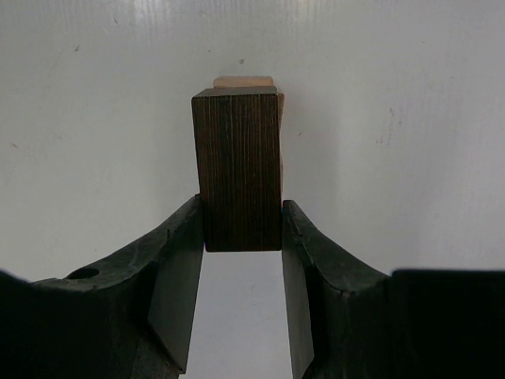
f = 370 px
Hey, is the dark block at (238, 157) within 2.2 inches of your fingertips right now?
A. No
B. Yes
B.
